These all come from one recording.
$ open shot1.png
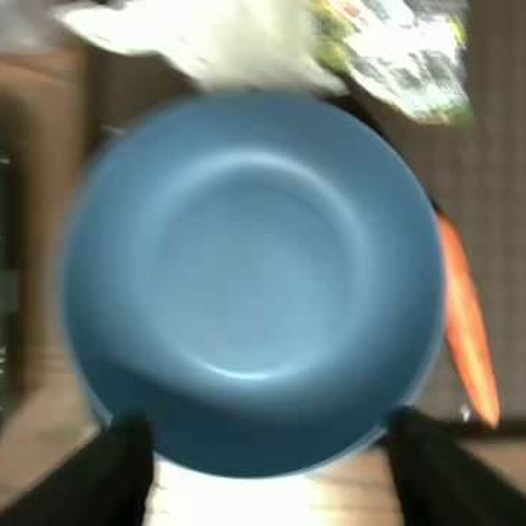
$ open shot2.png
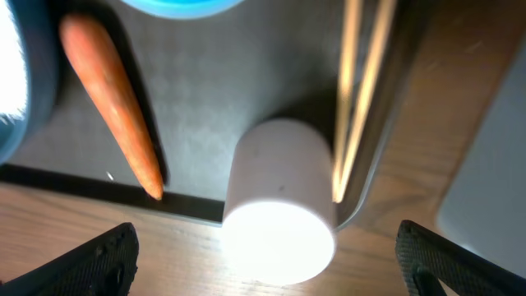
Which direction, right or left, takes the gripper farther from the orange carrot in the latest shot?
right

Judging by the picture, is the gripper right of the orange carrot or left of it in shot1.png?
left

